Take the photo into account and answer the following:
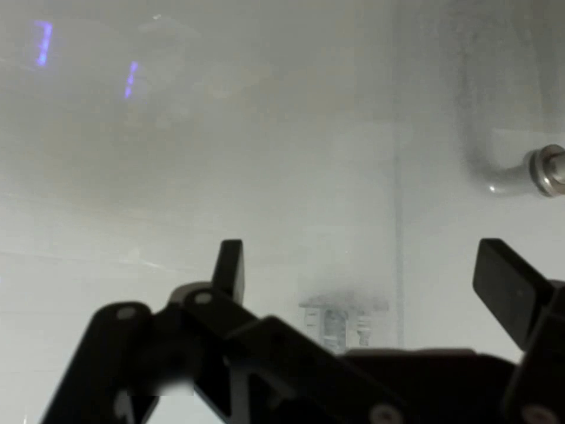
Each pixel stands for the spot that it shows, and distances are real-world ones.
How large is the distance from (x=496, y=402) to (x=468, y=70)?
56.2 cm

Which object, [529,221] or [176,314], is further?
[529,221]

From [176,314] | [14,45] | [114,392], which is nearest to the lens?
[114,392]

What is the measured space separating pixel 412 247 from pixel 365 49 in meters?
0.25

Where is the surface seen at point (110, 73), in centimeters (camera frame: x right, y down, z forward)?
(-13.8, -11.1, 34.8)

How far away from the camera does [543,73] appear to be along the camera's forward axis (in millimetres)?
575

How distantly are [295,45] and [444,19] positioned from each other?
23.0cm

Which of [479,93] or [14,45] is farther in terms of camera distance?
[479,93]

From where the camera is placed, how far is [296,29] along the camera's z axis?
435mm

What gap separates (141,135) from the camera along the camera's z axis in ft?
1.21

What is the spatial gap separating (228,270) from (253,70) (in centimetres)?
33.0

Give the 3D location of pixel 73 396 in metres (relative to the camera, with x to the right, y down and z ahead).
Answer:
(-0.039, 0.035, 0.081)

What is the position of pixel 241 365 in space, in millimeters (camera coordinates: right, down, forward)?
(-9, 33, 93)

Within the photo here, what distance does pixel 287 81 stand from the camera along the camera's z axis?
447 mm

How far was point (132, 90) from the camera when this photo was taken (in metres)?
0.36

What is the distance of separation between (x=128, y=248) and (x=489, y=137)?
1.530 ft

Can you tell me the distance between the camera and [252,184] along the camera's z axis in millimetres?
438

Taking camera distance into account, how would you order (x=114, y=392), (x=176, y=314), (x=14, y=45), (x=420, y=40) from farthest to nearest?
1. (x=420, y=40)
2. (x=14, y=45)
3. (x=176, y=314)
4. (x=114, y=392)

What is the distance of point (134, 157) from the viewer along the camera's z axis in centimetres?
36.7

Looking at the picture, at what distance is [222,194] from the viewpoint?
421 mm

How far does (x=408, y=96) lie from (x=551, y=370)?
0.49m

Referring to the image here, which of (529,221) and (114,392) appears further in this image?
(529,221)

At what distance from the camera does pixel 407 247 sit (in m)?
0.55
